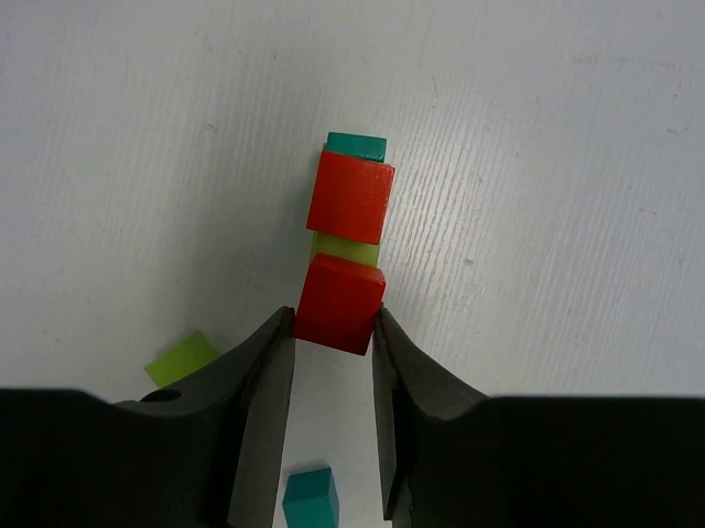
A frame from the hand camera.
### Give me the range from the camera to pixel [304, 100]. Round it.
0.22 meters from the camera.

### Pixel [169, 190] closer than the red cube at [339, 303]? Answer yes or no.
no

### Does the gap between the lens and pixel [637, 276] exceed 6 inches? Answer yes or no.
yes

